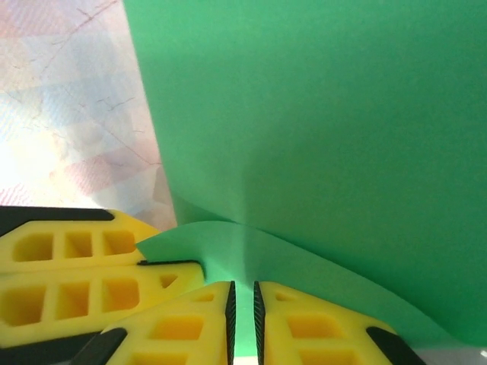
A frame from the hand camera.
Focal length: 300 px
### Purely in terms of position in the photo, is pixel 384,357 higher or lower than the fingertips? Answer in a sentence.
In the photo, pixel 384,357 appears lower than the fingertips.

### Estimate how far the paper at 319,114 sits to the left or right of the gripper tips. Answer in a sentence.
Compared with the fingertips, the paper at 319,114 sits off to the side by 1.4 cm right.

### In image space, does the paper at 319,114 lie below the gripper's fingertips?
No.

